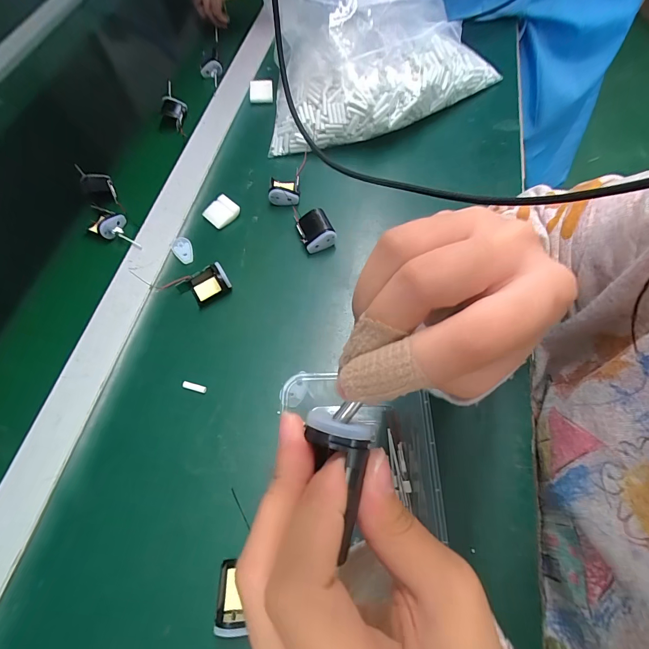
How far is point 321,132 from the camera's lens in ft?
1.43

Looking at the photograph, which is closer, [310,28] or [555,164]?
[310,28]

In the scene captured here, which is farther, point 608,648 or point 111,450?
point 111,450

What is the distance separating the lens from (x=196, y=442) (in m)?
0.30

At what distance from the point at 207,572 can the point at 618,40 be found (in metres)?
0.98

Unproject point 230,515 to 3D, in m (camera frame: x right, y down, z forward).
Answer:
(-0.078, 0.158, 0.282)

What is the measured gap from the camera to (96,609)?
0.26 meters

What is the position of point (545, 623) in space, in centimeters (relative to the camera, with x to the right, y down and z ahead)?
(15.7, 21.3, 24.2)

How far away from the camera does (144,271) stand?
391mm

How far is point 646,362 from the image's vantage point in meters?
0.20

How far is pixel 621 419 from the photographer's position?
0.21 meters

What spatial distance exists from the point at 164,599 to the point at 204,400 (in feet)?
0.50

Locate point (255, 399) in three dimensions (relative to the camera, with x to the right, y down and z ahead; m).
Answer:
(-0.065, 0.070, 0.319)

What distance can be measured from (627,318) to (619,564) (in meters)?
0.15

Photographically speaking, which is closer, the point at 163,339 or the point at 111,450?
the point at 111,450

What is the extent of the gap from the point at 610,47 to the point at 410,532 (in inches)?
34.88

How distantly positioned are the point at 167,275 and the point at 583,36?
778mm

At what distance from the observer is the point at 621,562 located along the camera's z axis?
0.621ft

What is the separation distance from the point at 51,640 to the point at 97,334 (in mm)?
249

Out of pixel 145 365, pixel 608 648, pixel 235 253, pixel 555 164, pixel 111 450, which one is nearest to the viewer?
pixel 608 648

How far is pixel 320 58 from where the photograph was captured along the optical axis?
0.42m

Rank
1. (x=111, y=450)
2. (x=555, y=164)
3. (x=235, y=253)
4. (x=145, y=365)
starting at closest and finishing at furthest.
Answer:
(x=111, y=450), (x=145, y=365), (x=235, y=253), (x=555, y=164)

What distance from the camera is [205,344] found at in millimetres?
347
